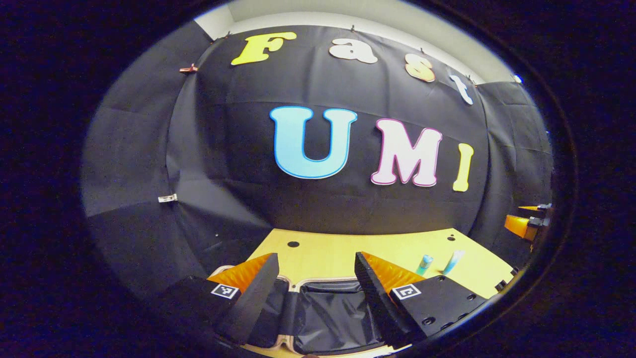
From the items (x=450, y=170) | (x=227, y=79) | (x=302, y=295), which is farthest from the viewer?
(x=450, y=170)

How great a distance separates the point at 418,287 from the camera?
61 millimetres

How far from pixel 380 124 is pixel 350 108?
0.14 metres

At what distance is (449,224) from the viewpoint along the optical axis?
2.280 ft

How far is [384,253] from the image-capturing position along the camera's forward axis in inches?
23.87

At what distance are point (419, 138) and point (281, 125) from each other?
588 mm

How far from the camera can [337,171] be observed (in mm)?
625

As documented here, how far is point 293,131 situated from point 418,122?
552 mm

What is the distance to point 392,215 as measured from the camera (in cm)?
70.4

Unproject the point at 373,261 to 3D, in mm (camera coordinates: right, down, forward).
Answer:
(44, 76, 116)

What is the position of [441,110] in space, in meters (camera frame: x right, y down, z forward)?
(0.601, -0.411, 0.552)

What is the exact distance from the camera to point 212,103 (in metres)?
0.52

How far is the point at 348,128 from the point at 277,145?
11.28 inches

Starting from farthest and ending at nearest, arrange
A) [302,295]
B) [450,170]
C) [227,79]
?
[450,170] > [227,79] > [302,295]

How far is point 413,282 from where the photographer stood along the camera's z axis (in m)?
0.07

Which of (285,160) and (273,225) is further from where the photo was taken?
(273,225)

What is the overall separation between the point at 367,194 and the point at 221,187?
679mm

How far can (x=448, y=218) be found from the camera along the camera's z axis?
685mm

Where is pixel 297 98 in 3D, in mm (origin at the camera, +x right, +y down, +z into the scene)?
(-97, -383, 560)

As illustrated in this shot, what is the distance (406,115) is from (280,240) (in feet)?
2.86

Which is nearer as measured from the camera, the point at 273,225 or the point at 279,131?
the point at 279,131

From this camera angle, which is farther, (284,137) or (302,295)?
(284,137)

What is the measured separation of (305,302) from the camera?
316 millimetres
